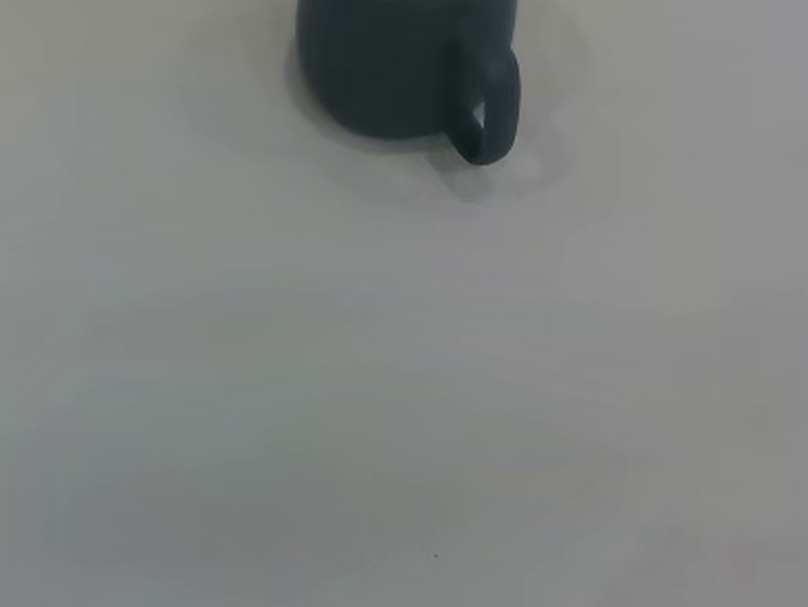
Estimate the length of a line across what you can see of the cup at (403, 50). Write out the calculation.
Real span ≈ 9.5 cm
Endpoints: (298, 50), (511, 50)
Apparent span = 511 - 298 = 213 px
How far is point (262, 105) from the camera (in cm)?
58.8
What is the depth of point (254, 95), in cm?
59.1
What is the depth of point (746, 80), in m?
0.579
